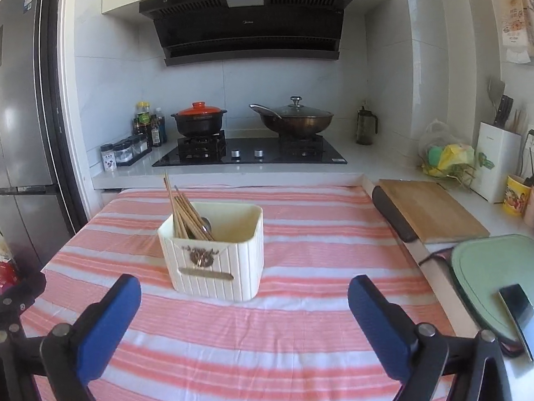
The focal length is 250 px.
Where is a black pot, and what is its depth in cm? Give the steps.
Location: (200, 120)
Opposite edges: (175, 122), (223, 116)
Size in pixels = sqrt((223 - 175)**2 + (122 - 116)**2) = 48 px
Actual size ~ 21.1 cm
Depth = focal length * actual size / size in pixels = 250 * 21.1 / 48 = 109.9 cm
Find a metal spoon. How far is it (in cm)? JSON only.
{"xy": [205, 226], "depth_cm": 48.0}
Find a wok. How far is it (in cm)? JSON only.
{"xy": [295, 120], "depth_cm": 91.2}
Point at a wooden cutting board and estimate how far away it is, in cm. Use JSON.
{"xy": [433, 214], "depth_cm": 47.5}
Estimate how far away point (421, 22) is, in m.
0.59
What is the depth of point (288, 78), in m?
1.21
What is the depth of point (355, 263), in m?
0.47
